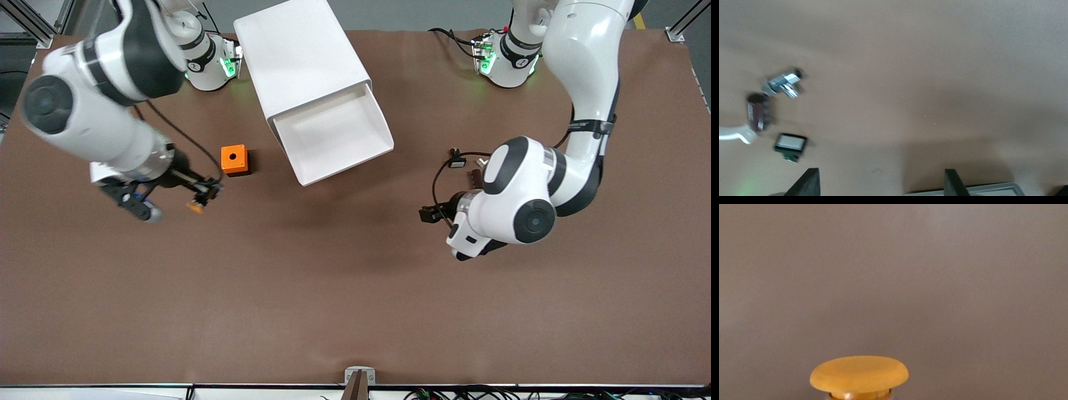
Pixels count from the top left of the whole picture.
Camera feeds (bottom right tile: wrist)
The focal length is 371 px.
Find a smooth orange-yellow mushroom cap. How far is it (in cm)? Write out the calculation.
Location: (859, 377)
Edge pixels: (810, 379), (907, 379)
Apparent size = 907 - 810 = 97 px
True size ≈ 3.8 cm
Distance = focal length * true size / apparent size = 371 * 3.8 / 97 = 14.5 cm
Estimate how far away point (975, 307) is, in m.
0.463
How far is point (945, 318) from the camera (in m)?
0.469
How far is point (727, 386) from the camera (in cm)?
51.0
